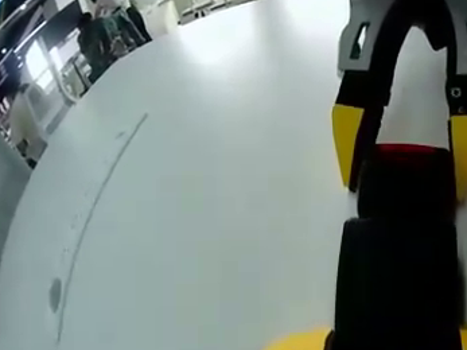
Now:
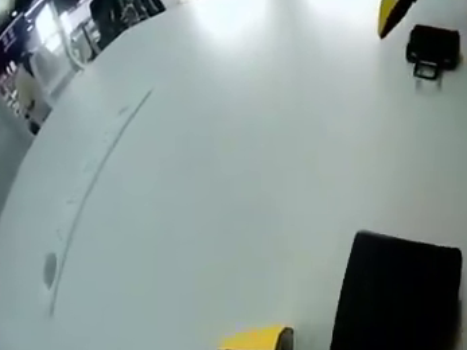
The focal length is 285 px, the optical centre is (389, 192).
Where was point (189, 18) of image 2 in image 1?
[176, 45]
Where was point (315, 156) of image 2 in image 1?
[311, 160]
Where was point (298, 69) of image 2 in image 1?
[287, 82]
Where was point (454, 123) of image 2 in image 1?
[442, 115]
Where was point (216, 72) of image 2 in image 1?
[208, 93]
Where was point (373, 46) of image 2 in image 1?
hidden
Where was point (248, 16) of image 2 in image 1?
[234, 39]
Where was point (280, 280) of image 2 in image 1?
[285, 280]
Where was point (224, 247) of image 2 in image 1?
[227, 254]
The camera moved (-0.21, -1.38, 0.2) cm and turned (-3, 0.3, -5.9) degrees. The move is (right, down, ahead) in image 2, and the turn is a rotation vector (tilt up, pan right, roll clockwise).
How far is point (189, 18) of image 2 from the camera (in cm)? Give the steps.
Match in image 1: (176, 45)
Lens distortion: too large to triangulate
Depth by eye ~ 40.3 cm
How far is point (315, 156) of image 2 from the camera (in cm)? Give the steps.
Match in image 1: (311, 160)
Lens distortion: small
With the camera's turn undone = (311, 160) rotated by (3, -0.3, 5.9) degrees = (313, 137)
Parallax in y = 137 - 156 = -19 px
Pixels from centre = 137 - 192 = -55 px
Depth = (focal length * move down - pixels from centre * move ahead) / parallax = (285 * (-1.38) - (-55) * 0.2) / (-19) = (-393.3 - (-11)) / (-19) = -382.3 / (-19) = 20.1 cm
